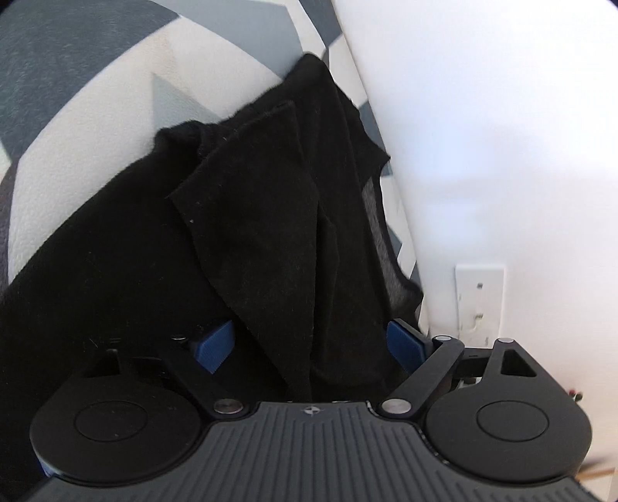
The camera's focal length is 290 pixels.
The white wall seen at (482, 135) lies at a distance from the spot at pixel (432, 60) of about five inches.
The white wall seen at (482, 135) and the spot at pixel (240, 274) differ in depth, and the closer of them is the spot at pixel (240, 274).
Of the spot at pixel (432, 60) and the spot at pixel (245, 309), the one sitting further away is the spot at pixel (432, 60).
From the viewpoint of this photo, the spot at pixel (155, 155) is four inches away.
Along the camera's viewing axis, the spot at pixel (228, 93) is six inches out.
